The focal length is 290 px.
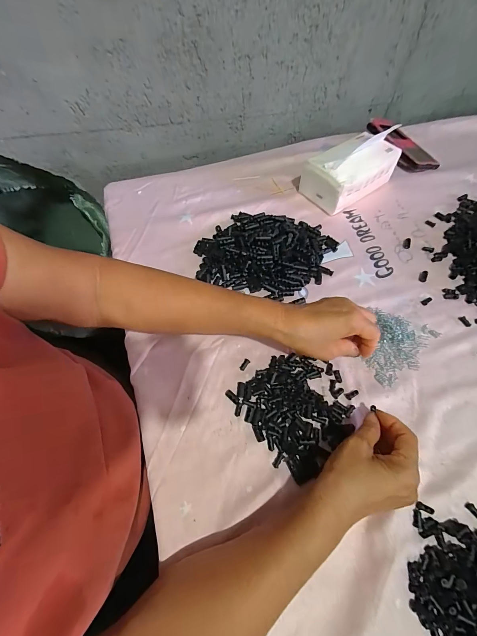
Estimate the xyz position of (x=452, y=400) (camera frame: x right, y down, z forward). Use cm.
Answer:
(27.4, 10.9, 37.6)

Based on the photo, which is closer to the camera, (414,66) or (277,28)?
(277,28)

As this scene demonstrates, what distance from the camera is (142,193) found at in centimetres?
55.4

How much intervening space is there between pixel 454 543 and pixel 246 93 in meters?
0.932

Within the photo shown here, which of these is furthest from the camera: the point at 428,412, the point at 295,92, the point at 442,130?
the point at 295,92

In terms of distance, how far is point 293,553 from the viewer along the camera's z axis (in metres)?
0.245

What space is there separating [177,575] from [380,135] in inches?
26.10

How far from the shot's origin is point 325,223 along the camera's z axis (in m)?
0.527

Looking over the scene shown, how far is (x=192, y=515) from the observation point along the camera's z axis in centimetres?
30.1

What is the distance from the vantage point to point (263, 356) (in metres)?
0.399

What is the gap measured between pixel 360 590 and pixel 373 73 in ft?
3.471

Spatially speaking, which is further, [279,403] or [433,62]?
[433,62]

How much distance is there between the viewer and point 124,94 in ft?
2.248

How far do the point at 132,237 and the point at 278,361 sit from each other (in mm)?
323

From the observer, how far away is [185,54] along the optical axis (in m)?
0.667

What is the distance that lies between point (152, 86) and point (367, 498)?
2.863ft

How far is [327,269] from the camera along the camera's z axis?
0.475 metres

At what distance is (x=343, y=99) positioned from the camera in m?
0.824

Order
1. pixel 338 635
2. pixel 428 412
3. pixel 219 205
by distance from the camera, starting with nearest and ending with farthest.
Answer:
pixel 338 635 → pixel 428 412 → pixel 219 205

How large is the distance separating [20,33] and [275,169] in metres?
0.542

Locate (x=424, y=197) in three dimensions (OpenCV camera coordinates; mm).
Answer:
(351, -226, 575)

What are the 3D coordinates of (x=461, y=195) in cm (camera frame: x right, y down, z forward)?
(42.8, -23.3, 58.5)

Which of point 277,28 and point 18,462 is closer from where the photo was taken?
point 18,462
